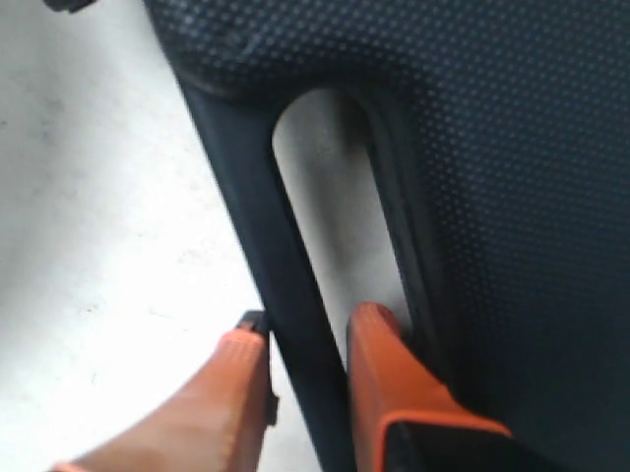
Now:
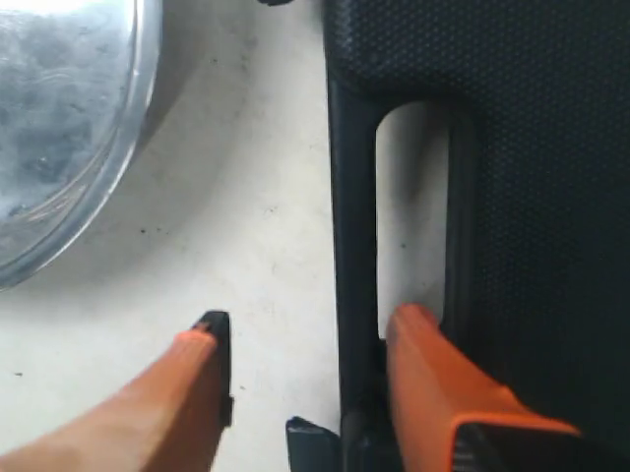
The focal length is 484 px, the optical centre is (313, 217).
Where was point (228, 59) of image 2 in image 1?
[24, 123]
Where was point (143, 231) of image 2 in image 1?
out of view
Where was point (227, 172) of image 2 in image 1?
[27, 264]
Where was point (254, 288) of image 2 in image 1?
[69, 404]
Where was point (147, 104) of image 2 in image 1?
out of view
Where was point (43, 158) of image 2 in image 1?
out of view
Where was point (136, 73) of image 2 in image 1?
out of view
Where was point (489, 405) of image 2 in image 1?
on the gripper
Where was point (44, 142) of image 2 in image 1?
out of view
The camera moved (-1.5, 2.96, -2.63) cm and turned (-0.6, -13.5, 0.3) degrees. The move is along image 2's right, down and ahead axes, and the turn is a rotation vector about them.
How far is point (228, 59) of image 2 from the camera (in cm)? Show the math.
Same point in image 1: (24, 123)
Lens distortion: small
Corrected for the turn = (24, 123) rotated by (0.6, 13.5, -0.3) degrees = (161, 129)
Shift in y = 129 − 59 = 70 px
Pixels from centre = 129 − 217 = -88 px
Depth = (focal length × move down − pixels from centre × move ahead) ÷ shift = (484 × 2.96 − (-88) × (-2.63)) ÷ 70 = (1432.64 − 231.44) ÷ 70 = 1201.2 ÷ 70 = 17.2 cm
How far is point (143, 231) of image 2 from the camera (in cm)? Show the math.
Same point in image 1: out of view, so can't triangulate
Depth by eye ≈ 19.8 cm
